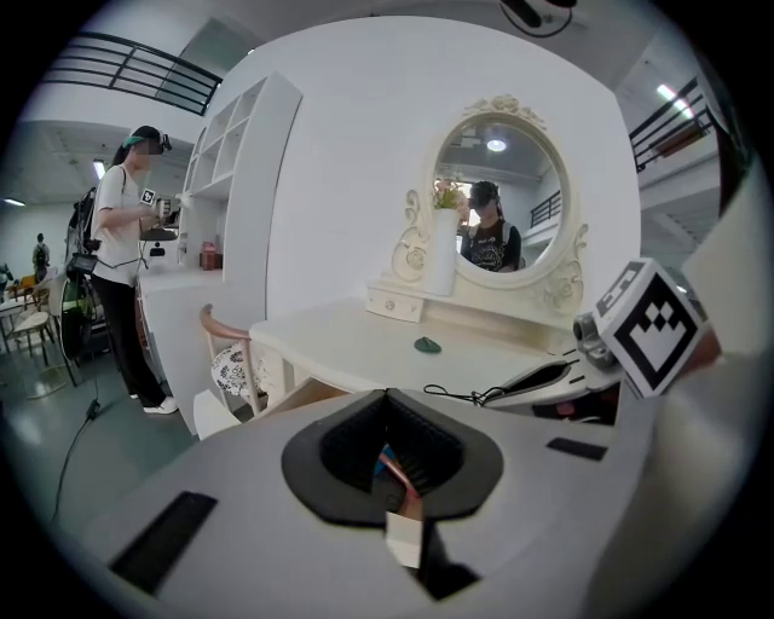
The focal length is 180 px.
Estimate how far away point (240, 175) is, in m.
0.59
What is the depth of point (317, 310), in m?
0.50
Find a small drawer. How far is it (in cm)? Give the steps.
Position in the image: (396, 306)
Edges: (367, 299), (421, 311)
Size in the image = sqrt((421 - 367)^2 + (311 - 299)^2) = 55 px
Actual size ≈ 16.5 cm
Depth = focal length * actual size / size in the image = 180 * 16.5 / 55 = 54.0 cm
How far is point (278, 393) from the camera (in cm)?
35.5
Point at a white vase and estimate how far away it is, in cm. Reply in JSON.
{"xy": [439, 270], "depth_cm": 48.5}
